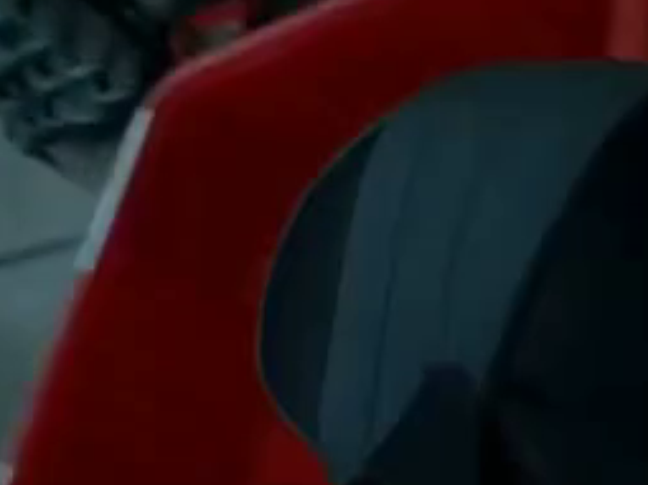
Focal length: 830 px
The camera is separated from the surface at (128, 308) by 63.3 centimetres.
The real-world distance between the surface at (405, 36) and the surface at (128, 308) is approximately 28.6 centimetres.
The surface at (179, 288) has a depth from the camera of 67.0 centimetres.
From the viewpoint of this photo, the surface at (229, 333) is 70.0 centimetres away.
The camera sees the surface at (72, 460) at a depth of 57.9 centimetres.
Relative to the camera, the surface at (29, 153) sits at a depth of 390.3 centimetres.
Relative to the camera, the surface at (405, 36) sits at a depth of 57.2 centimetres.
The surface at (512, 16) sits 52.5 centimetres from the camera.
